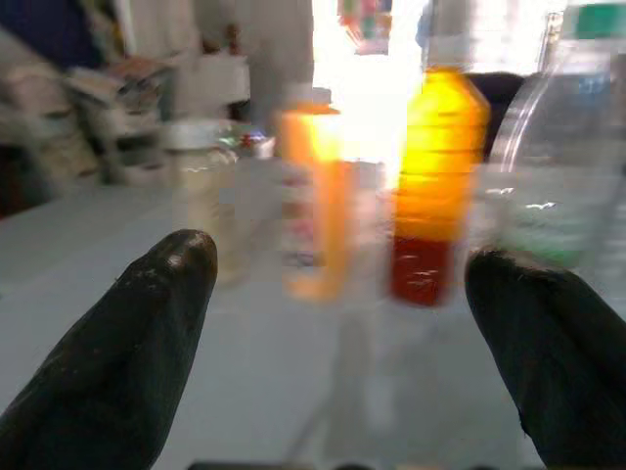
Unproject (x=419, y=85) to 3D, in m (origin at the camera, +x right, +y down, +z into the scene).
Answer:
(0.068, -0.098, 0.265)

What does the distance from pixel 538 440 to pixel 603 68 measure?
0.23 meters

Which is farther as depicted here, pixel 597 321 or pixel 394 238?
pixel 394 238

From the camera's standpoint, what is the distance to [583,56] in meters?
0.23

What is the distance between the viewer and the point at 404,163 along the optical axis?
277 millimetres

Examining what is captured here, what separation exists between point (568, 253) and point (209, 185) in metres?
0.25

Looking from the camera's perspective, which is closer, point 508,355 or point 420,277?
point 508,355

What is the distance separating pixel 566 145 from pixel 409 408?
182 millimetres

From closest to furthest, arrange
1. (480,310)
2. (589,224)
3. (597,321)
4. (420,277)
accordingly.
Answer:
(597,321) < (480,310) < (589,224) < (420,277)

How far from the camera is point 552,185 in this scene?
0.812 ft

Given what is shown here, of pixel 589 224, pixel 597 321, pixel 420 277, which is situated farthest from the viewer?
pixel 420 277

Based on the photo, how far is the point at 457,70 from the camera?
260mm

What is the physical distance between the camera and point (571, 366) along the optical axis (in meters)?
0.06

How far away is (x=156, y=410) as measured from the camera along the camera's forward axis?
0.07 meters

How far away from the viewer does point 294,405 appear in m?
0.23

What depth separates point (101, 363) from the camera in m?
0.06

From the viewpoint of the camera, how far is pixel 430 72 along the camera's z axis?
26.2 cm

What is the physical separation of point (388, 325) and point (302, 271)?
0.08 meters

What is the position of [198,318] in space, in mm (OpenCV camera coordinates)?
(-26, 19, 87)

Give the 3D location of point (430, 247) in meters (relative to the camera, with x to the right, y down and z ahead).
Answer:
(0.082, 0.010, 0.288)

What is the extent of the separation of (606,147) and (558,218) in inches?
1.88

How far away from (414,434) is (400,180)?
16.2 cm
